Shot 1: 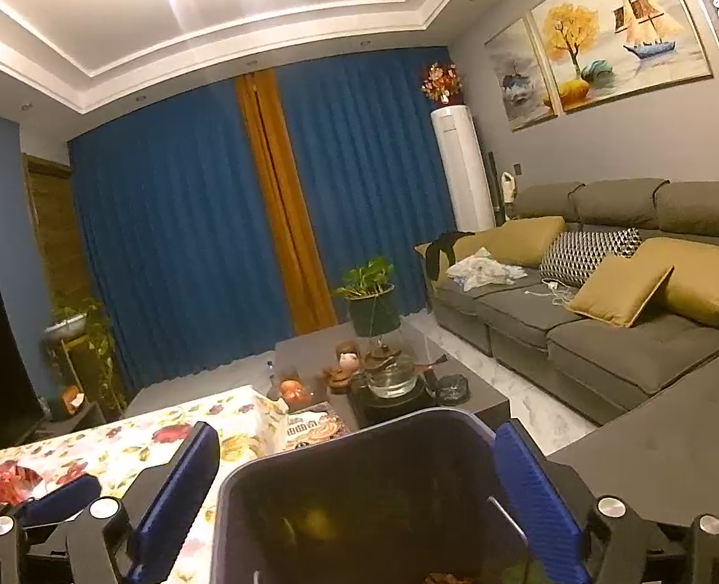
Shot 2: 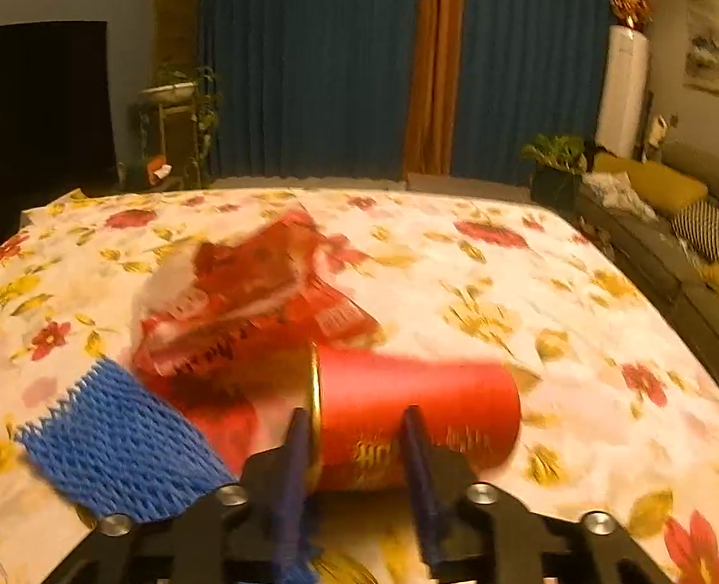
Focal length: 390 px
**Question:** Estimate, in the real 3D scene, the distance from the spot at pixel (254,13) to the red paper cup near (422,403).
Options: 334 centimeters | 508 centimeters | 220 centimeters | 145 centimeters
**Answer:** 334 centimeters

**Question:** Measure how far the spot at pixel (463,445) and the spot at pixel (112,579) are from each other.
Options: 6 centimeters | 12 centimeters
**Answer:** 12 centimeters

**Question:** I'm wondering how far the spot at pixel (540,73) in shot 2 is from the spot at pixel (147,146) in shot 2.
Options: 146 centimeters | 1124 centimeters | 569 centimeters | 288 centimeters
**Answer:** 288 centimeters

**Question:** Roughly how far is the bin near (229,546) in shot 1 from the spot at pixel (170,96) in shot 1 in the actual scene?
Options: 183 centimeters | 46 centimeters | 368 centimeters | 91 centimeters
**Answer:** 368 centimeters

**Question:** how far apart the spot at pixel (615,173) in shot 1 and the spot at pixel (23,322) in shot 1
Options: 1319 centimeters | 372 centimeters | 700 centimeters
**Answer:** 372 centimeters

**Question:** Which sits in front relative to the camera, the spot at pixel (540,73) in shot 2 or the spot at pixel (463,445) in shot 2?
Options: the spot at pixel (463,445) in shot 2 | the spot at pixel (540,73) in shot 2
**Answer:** the spot at pixel (463,445) in shot 2

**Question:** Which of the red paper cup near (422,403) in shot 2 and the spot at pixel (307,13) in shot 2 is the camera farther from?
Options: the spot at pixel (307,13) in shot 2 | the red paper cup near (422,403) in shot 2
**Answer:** the spot at pixel (307,13) in shot 2

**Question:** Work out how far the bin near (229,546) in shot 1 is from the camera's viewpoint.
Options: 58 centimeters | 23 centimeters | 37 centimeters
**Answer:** 23 centimeters

